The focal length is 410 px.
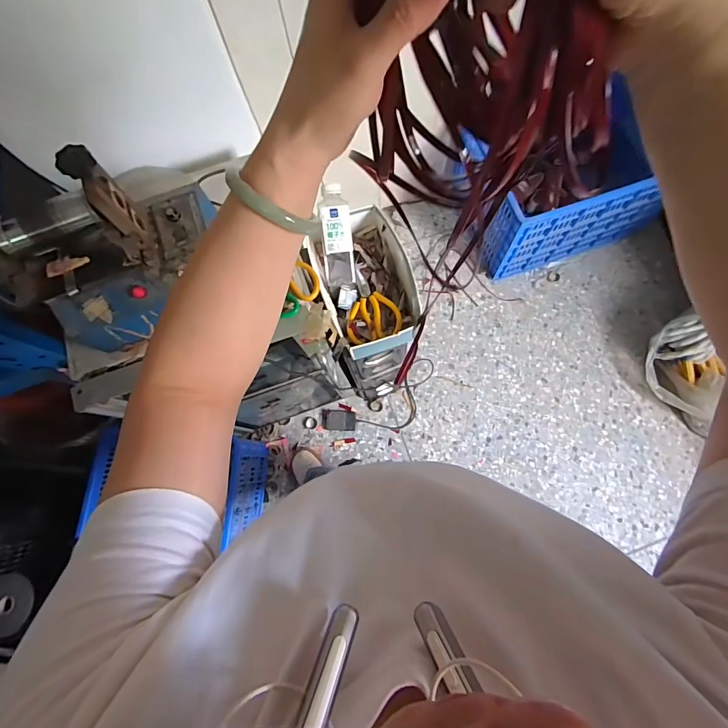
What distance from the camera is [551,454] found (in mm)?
1441

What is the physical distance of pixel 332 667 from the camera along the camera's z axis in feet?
0.640

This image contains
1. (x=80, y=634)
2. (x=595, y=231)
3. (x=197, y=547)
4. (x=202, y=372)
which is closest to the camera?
(x=80, y=634)

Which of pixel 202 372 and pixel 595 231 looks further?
pixel 595 231

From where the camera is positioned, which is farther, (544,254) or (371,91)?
(544,254)

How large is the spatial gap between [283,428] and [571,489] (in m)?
1.046

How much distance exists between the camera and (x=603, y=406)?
57.36 inches

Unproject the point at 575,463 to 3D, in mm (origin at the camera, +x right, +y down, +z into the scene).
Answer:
(758, 354, 1432)

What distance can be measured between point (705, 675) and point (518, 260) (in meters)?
1.457

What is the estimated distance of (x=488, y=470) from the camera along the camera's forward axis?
4.718ft

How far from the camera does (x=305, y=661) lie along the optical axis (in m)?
0.211

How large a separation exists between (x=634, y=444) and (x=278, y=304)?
5.100 feet

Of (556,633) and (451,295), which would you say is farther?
(451,295)

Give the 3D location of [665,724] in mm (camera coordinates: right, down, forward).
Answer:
(123, 146, 164)

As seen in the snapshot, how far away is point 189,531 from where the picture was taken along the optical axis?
0.252 metres

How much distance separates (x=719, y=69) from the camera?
16.7cm

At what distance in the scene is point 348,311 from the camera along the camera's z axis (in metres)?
0.886

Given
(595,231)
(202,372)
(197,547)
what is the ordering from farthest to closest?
(595,231) > (202,372) > (197,547)

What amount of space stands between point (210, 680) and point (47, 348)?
0.702m

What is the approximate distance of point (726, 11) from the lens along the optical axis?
0.498 feet

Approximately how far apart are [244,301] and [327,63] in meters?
0.155

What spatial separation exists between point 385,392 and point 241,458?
509 millimetres

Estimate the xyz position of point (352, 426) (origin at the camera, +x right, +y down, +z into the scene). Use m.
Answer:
(-0.036, 0.221, 1.479)
